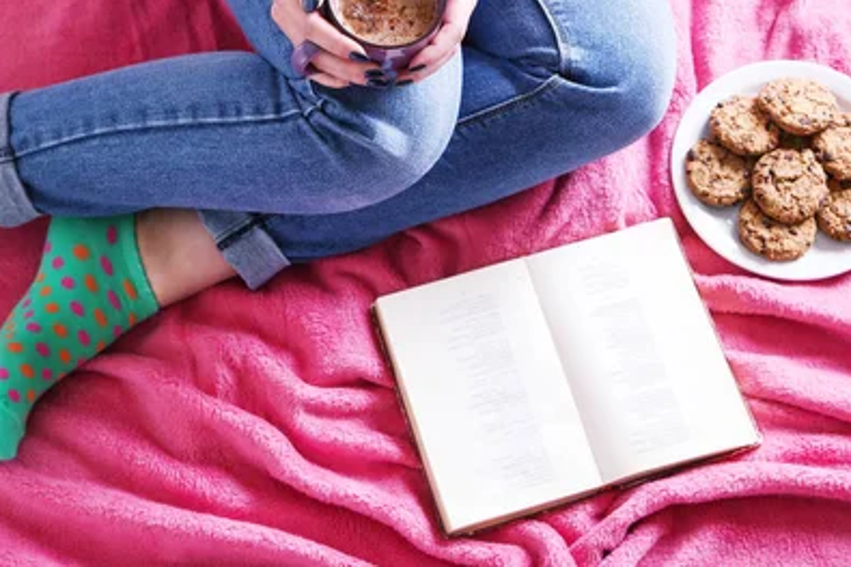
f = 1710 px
Estimate depth: the book page located at (485,395).
(1) 1.33m (2) 0.93m (3) 0.65m
(1)
The book page located at (485,395): how wide?
(1) 0.06m (2) 0.12m (3) 0.03m
(2)
Let me know the depth of the white plate located at (727,216).
(1) 1.38m (2) 0.53m (3) 0.85m (4) 2.23m
(1)
How wide should I open the fingers to get around the open book located at (561,376)?
(1) 0.12m (2) 0.25m
(2)
What's the physical length of the book page located at (485,395)?
(1) 0.35m (2) 0.19m
(2)
